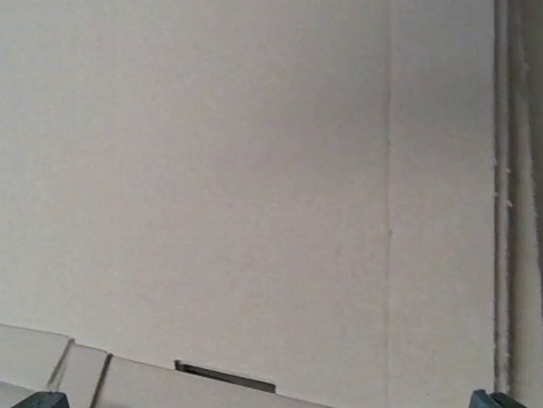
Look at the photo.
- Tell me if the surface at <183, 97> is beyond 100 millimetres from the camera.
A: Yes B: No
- A
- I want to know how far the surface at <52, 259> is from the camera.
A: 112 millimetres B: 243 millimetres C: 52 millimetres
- B
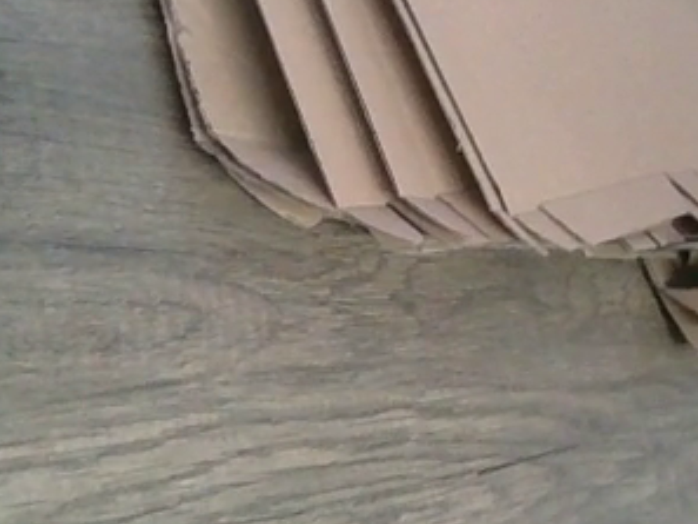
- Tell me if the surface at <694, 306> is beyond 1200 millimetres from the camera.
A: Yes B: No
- B
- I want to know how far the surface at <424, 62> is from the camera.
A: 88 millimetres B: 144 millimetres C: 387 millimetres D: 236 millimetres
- C
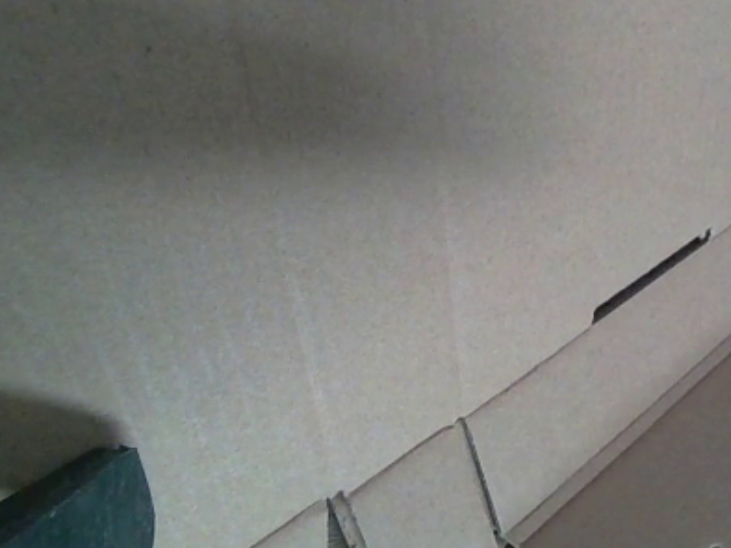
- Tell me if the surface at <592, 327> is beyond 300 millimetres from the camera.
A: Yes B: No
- B
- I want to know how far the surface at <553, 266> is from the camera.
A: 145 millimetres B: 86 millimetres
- A
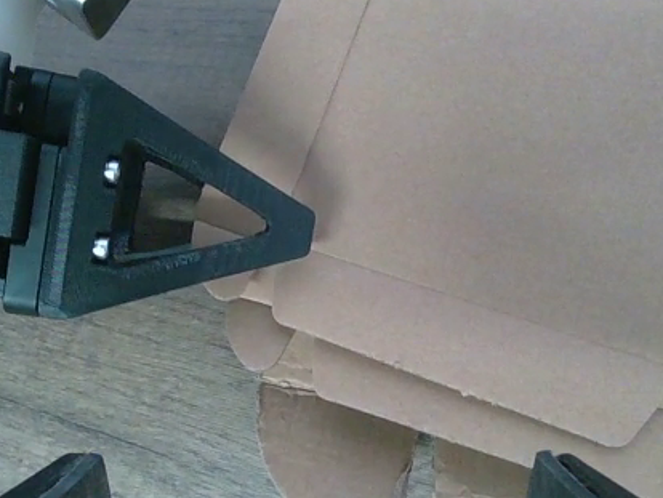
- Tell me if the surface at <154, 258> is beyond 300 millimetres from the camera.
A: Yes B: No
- B
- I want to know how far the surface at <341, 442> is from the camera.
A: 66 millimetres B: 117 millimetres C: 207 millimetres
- C
